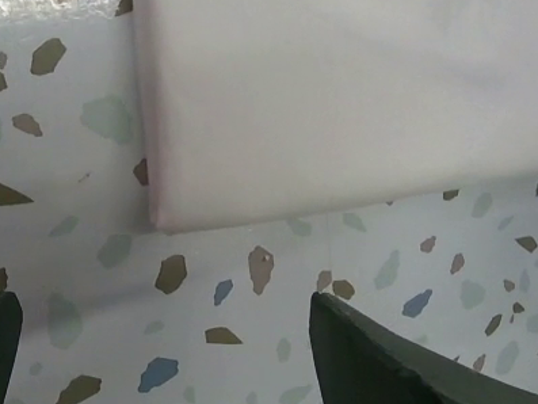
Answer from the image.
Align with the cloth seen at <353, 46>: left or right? Right
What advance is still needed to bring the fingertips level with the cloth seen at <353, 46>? Approx. 109 mm
